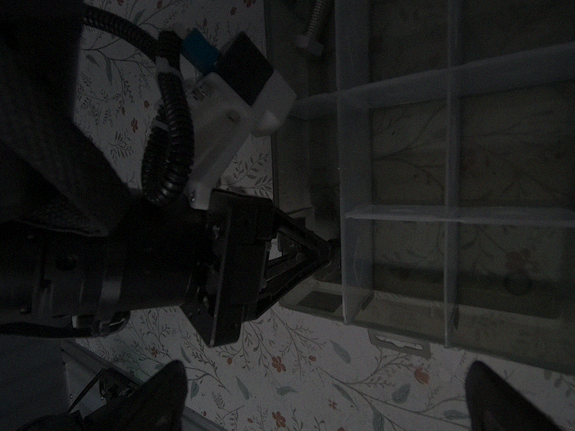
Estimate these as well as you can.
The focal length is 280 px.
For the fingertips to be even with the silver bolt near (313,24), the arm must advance 8.1 inches.
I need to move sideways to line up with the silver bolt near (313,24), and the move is 0.3 inches to the left.
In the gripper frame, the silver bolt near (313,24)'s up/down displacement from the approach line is 4.5 inches up.
